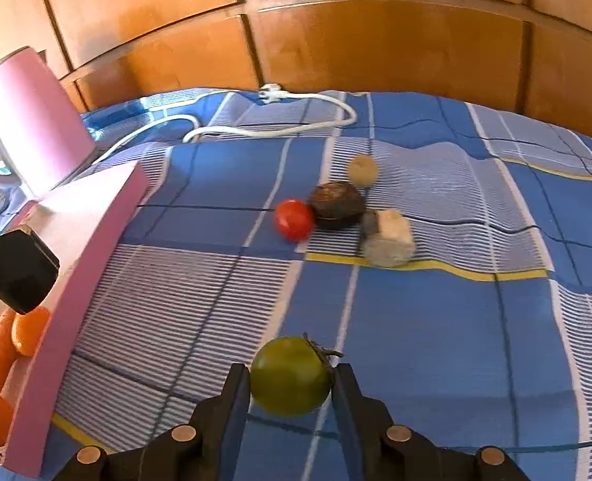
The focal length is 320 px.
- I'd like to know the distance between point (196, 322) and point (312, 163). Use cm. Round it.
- 17 cm.
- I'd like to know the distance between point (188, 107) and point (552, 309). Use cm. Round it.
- 52 cm.
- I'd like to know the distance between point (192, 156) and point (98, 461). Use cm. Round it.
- 30 cm.
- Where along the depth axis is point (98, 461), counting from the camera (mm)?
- 54 mm.
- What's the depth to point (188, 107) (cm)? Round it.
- 46 cm.
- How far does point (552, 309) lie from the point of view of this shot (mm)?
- 144 mm.
